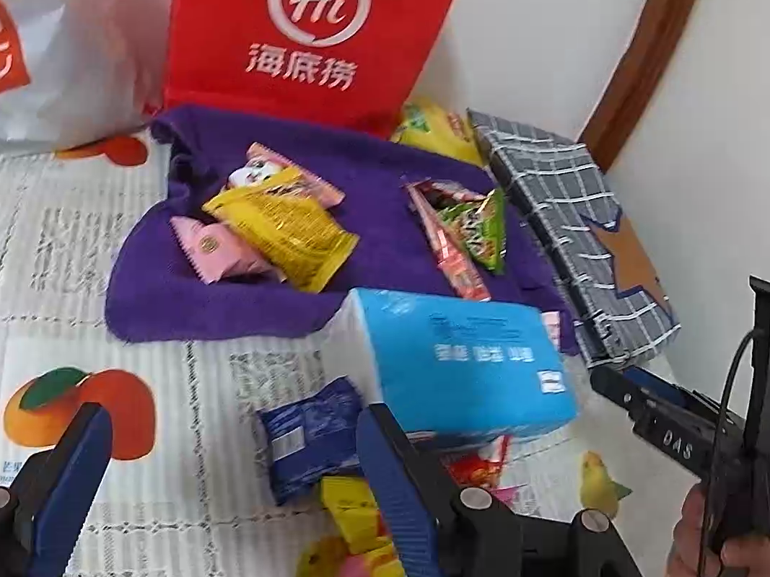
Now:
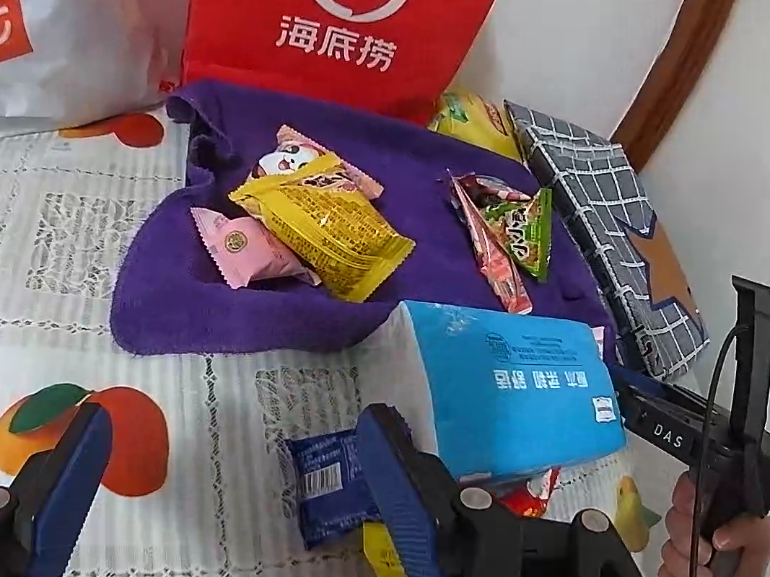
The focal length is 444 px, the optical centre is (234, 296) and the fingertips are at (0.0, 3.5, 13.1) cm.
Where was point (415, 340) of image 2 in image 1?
[363, 322]
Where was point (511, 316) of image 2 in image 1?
[461, 302]
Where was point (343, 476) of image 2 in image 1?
[304, 437]
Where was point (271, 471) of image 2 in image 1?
[244, 437]
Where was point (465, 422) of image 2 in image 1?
[410, 390]
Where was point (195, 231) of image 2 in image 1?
[175, 237]
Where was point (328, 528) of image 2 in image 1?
[294, 484]
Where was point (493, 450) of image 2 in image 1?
[436, 414]
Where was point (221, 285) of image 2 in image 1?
[196, 281]
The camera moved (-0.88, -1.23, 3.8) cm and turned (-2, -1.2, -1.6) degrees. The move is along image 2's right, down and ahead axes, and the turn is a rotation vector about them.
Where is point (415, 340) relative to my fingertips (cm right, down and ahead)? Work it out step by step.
Match in image 1: (363, 322)
Lens distortion: too large to triangulate
Depth ≈ 18.1 cm
Right of the camera ≈ 7.8 cm
Down from the camera ≈ 1.9 cm
From the fingertips = (right, down, depth) - fingertips = (7.8, 1.9, 18.1) - (0.0, 3.5, 13.1) = (7.8, -1.6, 5.0) cm
Between the fingers? no
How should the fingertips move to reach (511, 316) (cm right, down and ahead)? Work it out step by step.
Match in image 1: (461, 302)
Lens distortion: too large to triangulate
Depth ≈ 19.8 cm
Right of the camera ≈ 14.3 cm
Down from the camera ≈ 1.1 cm
From the fingertips = (right, down, depth) - fingertips = (14.3, 1.1, 19.8) - (0.0, 3.5, 13.1) = (14.3, -2.4, 6.7) cm
Between the fingers? no
